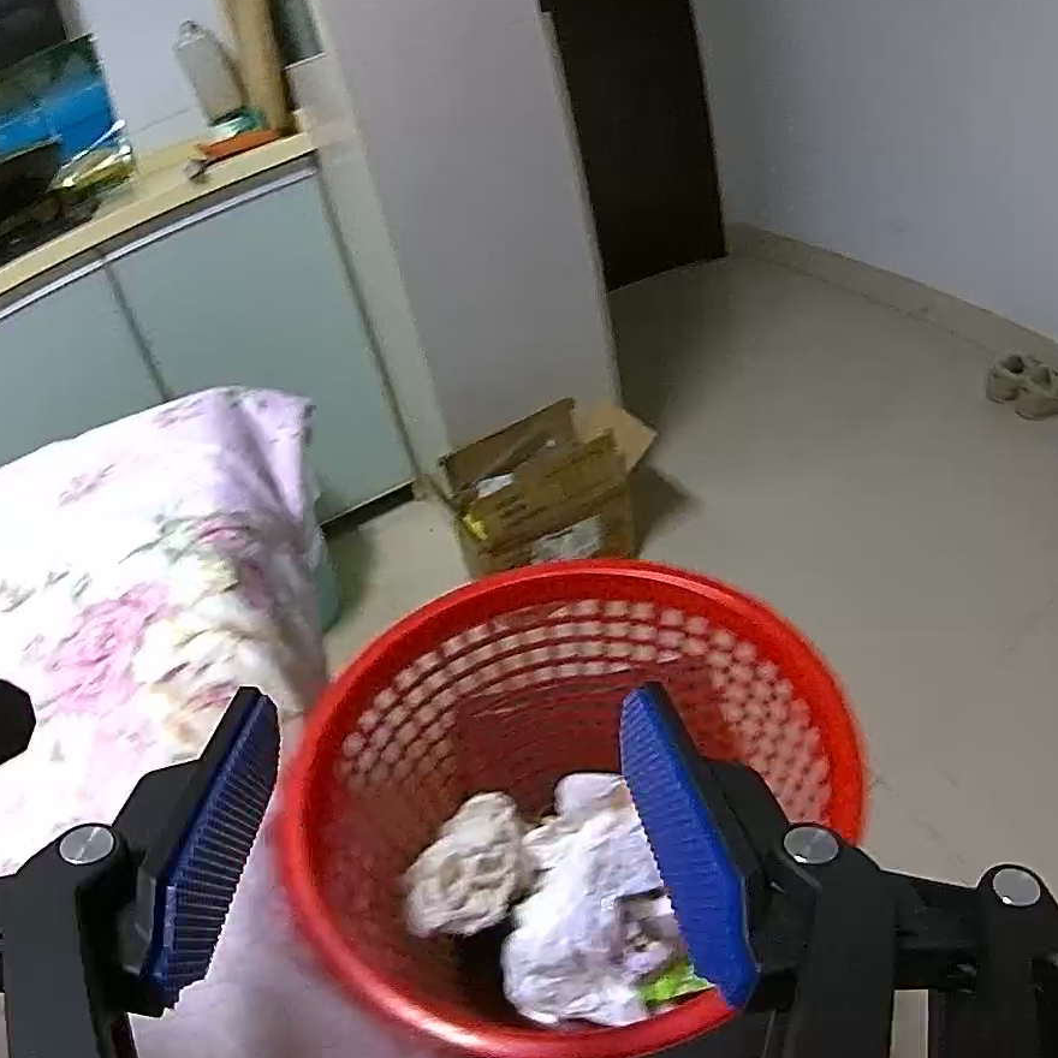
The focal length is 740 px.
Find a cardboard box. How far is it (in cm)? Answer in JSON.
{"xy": [540, 488], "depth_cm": 109.1}
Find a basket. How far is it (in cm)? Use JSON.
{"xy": [500, 684], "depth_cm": 33.4}
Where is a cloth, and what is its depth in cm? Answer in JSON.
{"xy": [126, 570], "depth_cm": 36.9}
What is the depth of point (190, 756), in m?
0.26
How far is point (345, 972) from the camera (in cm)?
19.6
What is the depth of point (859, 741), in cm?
21.6
